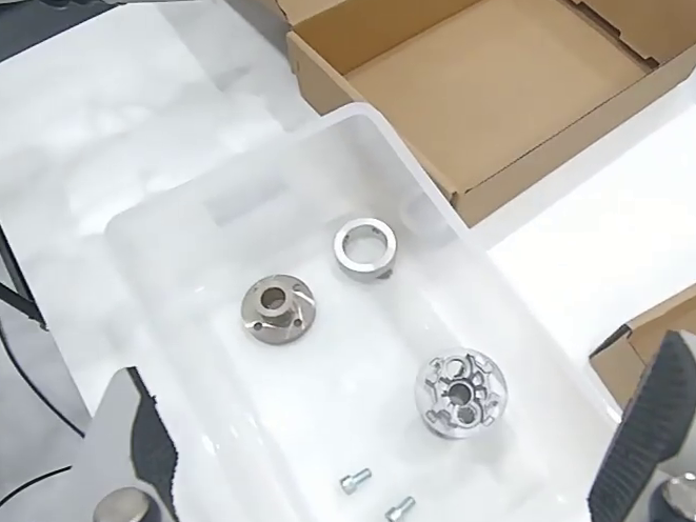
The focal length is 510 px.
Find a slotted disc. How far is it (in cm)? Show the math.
Position in the image: (459, 394)
Opposite edges: (419, 413), (501, 371)
Apparent size = √((501 − 419)² + (413 − 371)²) = 92 px
Real size ≈ 6.1 cm
Distance from the camera = focal length × real size / apparent size = 510 × 6.1 / 92 = 33.8 cm
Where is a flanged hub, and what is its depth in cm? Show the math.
Position in the image: (277, 309)
Opposite edges: (251, 337), (304, 284)
Apparent size = √((304 − 251)² + (337 − 284)²) = 75 px
Real size ≈ 5.5 cm
Distance from the camera = focal length × real size / apparent size = 510 × 5.5 / 75 = 37.4 cm
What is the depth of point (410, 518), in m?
0.346
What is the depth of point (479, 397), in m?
0.327
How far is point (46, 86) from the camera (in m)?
0.458
